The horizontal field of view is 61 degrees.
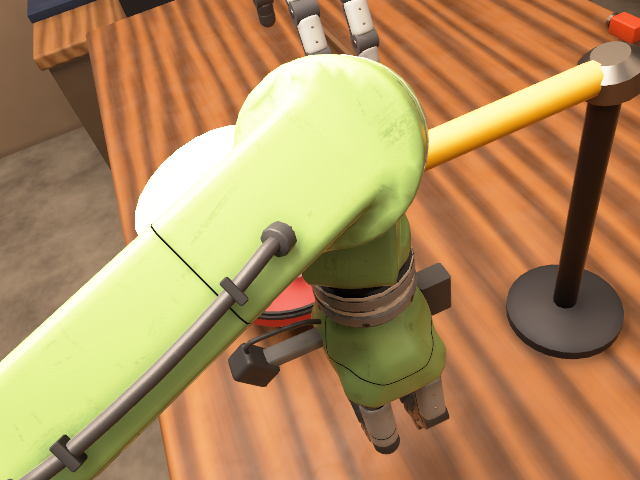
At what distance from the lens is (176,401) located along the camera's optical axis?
585mm

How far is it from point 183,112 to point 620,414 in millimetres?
824

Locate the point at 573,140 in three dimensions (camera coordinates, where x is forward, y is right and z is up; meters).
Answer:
(0.738, 0.343, 0.134)

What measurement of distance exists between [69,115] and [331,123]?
2.870 meters

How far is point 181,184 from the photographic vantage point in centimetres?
31.1

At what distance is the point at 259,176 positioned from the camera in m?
0.208

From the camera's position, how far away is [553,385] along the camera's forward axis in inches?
20.27

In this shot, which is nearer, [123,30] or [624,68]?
[624,68]

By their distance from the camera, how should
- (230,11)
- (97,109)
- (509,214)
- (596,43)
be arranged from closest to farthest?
(509,214) → (596,43) → (230,11) → (97,109)

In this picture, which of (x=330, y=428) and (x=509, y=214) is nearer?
(x=330, y=428)

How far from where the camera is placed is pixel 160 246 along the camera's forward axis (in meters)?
0.201

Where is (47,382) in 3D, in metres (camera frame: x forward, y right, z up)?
(0.192, -0.096, -0.050)

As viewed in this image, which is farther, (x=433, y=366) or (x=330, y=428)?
(x=330, y=428)

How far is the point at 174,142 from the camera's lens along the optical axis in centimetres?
93.4

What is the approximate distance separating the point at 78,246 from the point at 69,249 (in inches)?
1.44

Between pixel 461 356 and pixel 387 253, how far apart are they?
13.16 inches

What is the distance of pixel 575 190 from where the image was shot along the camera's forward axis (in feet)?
1.442

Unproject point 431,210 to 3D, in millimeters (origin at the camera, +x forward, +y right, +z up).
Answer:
(702, 143, 38)

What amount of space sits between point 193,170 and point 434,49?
77.2 centimetres

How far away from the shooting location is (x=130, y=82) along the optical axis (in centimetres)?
112.2

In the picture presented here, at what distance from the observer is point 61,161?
260.0 cm

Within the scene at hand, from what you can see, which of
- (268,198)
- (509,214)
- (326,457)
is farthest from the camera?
(509,214)

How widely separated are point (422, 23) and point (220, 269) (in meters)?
0.970
